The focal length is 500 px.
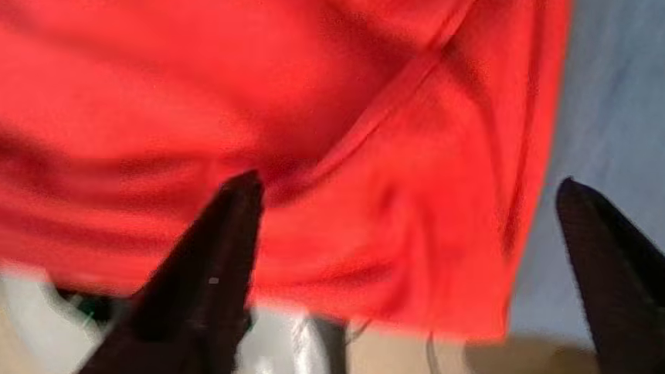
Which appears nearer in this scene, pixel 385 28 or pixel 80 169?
pixel 385 28

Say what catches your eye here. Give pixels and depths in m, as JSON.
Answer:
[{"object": "red cloth", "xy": [181, 66], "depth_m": 0.141}]

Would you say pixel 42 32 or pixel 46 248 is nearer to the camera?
pixel 42 32

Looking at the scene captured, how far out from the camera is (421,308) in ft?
0.605

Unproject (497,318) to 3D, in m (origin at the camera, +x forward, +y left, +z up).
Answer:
(0.180, -0.062, -0.049)

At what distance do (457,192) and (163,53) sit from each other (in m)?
0.093

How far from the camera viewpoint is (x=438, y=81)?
0.127 m

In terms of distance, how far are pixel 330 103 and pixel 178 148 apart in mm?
53

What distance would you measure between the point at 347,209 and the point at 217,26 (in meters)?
0.065

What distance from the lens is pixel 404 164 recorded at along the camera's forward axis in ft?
0.475

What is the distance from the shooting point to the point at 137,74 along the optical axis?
0.144 metres

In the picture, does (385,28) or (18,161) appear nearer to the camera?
(385,28)

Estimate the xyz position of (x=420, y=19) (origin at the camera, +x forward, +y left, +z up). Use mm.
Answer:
(120, -22, 41)

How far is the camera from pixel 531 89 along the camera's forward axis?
126 mm

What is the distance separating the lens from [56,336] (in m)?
0.841

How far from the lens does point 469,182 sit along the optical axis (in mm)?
147

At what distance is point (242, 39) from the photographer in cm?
13.5
